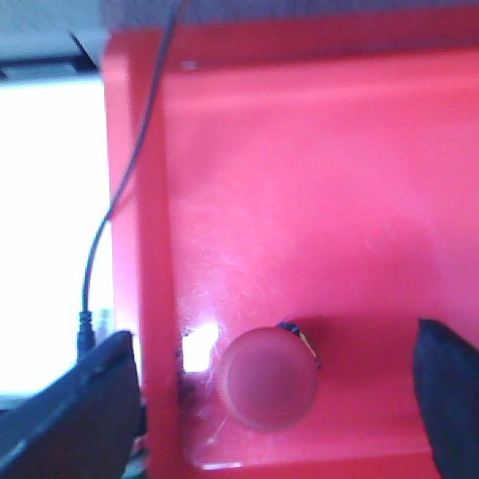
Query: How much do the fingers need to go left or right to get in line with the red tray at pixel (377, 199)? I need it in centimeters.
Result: right by 5.6
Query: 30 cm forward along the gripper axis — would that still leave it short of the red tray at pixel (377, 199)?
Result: no
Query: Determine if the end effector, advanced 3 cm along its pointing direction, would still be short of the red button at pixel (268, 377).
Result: yes
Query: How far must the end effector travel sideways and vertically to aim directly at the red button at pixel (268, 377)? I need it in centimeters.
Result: left by 0.4 / down by 4.5
